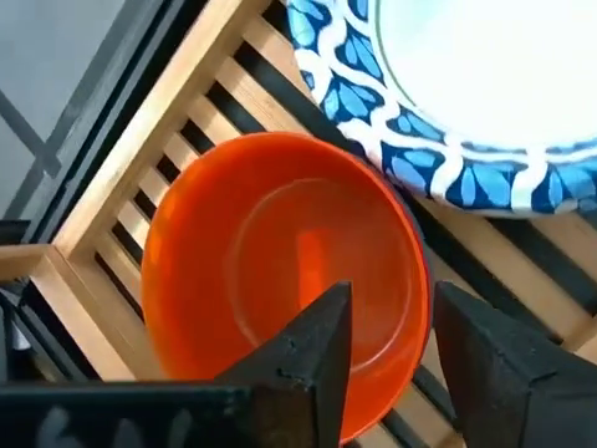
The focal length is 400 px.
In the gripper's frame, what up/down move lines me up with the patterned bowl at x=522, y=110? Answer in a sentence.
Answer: For the arm to point straight at the patterned bowl at x=522, y=110, its up/down shift in the gripper's own frame is 44 millimeters up.
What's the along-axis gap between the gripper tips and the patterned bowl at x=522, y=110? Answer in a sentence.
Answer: In the pointing direction, the distance still to close between the jaws and the patterned bowl at x=522, y=110 is 79 millimeters.
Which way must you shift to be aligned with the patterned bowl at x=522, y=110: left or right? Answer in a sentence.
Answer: Compared with the jaws, the patterned bowl at x=522, y=110 is off to the right.
